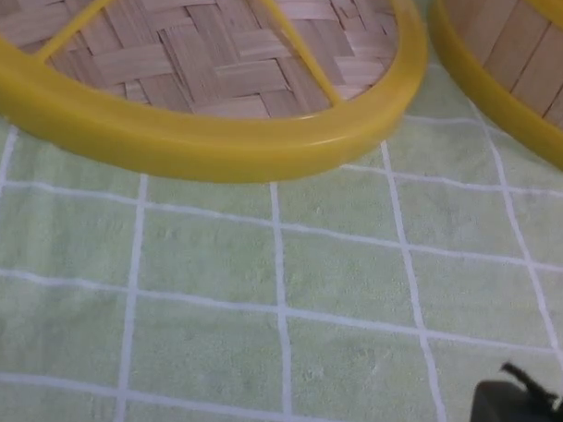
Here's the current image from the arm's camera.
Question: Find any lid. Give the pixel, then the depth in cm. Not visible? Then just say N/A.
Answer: 167,45, 30.7 centimetres

